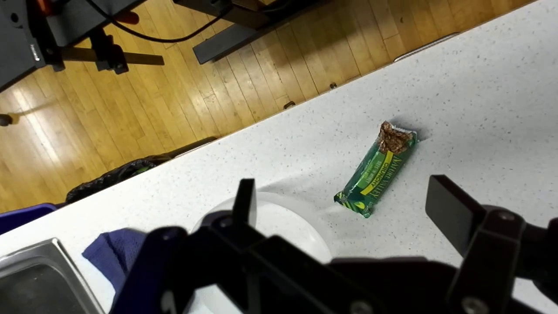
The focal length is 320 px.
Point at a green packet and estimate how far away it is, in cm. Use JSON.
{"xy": [390, 151], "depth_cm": 40.2}
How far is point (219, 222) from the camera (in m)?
0.12
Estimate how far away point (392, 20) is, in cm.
128.7
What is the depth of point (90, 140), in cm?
168.1
